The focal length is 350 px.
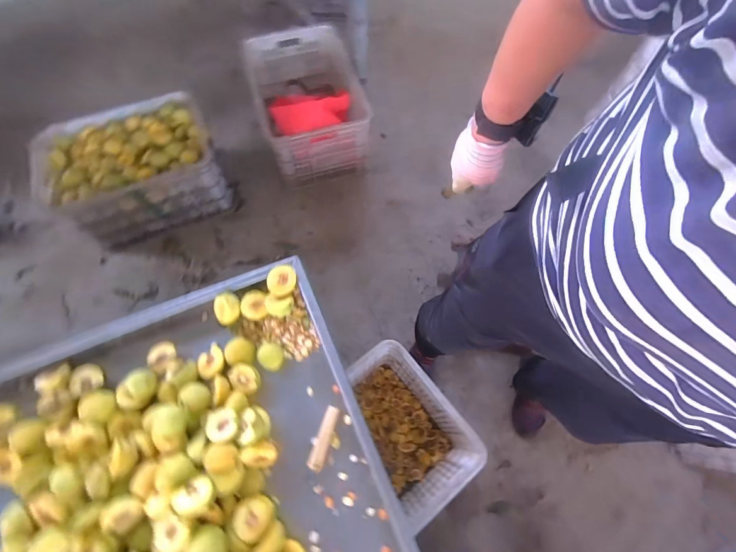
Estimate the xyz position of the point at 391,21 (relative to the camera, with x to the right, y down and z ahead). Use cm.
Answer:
(10.9, -117.4, 163.5)

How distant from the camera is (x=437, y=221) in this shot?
1346 millimetres

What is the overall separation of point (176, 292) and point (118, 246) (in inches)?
13.17

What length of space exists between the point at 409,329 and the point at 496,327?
0.638m

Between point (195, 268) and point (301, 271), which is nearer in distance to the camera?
point (301, 271)

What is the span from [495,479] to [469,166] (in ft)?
3.067

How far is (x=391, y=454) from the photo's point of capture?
1.029 meters

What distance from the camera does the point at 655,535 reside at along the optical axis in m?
0.995

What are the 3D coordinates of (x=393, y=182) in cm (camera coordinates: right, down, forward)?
(9.9, -36.5, 138.0)

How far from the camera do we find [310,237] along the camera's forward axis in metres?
1.320

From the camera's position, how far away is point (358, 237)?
1.330 metres

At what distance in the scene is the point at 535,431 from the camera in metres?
1.037

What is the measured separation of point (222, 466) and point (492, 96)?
71.2cm

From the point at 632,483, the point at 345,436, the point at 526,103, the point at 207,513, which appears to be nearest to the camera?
the point at 526,103

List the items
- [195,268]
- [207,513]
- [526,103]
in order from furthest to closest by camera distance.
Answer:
[195,268], [207,513], [526,103]

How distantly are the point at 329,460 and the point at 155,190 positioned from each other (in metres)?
1.018

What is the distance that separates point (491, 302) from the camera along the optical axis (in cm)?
53.0

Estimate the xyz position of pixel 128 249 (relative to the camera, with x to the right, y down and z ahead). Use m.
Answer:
(-0.916, -0.102, 1.353)

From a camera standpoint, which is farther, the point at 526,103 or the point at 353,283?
the point at 353,283

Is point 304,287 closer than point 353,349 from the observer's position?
Yes

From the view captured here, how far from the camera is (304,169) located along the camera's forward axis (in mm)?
1319

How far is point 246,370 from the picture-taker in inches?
28.34

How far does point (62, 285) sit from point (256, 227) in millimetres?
736
